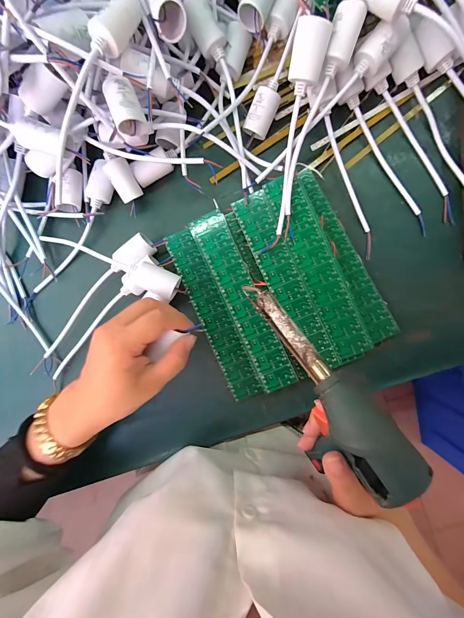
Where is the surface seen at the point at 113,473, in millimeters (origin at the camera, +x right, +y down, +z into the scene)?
(-141, 195, 339)

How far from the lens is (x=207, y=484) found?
0.800ft

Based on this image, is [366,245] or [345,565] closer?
[345,565]

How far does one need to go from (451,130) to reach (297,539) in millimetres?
434

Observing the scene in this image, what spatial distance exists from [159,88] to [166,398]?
0.341m

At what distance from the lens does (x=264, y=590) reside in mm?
185

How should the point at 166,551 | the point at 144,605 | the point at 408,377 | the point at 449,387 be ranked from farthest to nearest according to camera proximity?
1. the point at 449,387
2. the point at 408,377
3. the point at 166,551
4. the point at 144,605

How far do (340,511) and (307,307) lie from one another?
0.183 meters

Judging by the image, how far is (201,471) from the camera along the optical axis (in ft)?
0.843

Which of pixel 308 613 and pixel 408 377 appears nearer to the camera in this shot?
pixel 308 613

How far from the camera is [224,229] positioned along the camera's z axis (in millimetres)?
313

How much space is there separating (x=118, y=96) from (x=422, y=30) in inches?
12.08

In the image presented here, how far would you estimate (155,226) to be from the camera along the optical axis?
13.87 inches

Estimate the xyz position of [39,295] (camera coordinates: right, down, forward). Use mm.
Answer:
(-243, -17, 362)

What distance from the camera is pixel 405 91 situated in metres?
0.317

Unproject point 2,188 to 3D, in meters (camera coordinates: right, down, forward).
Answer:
(-0.268, -0.141, 0.335)

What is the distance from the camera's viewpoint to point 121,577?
0.622 ft

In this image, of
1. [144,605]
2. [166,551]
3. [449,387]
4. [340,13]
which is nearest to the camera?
[144,605]

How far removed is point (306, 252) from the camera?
30.6 centimetres

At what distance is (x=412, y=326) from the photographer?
1.100 feet

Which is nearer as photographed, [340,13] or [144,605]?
[144,605]

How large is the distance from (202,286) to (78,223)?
6.58 inches

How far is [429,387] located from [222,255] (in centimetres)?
97.7
